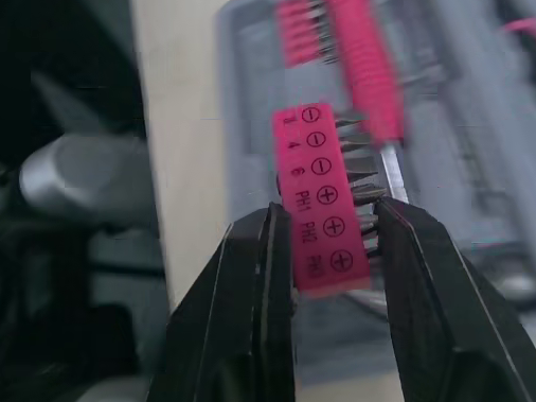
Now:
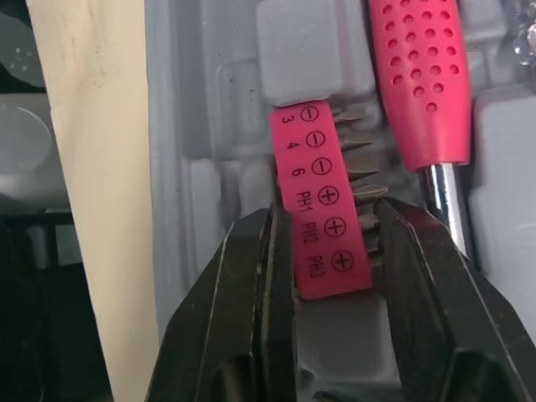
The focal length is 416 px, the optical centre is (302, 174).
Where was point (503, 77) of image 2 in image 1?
[415, 92]
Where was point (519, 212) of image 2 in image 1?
[417, 152]
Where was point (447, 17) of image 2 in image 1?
[384, 60]
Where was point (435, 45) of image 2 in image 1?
[376, 72]
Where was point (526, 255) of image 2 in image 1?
[420, 172]
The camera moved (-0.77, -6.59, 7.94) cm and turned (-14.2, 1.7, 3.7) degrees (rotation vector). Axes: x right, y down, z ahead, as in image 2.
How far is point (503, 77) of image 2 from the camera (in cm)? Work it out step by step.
Same point in image 1: (415, 92)
Lens distortion: small
With the camera's turn undone = (415, 92) rotated by (14.2, -1.7, -3.7) degrees = (402, -30)
Disparity in y = -30 - 77 = -107 px
Pixels from centre = -30 - 174 = -204 px
Depth = (focal length * move down - pixels from centre * move ahead) / disparity = (416 * (-6.59) - (-204) * 7.94) / (-107) = (-2741.44 - (-1619.76)) / (-107) = -1121.68 / (-107) = 10.5 cm
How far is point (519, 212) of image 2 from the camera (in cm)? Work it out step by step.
Same point in image 1: (417, 152)
Lens distortion: small
With the camera's turn undone = (417, 152) rotated by (14.2, -1.7, -3.7) degrees = (404, 38)
Disparity in y = 38 - 212 = -174 px
Pixels from centre = 38 - 174 = -136 px
Depth = (focal length * move down - pixels from centre * move ahead) / disparity = (416 * (-6.59) - (-136) * 7.94) / (-174) = (-2741.44 - (-1079.84)) / (-174) = -1661.6 / (-174) = 9.5 cm
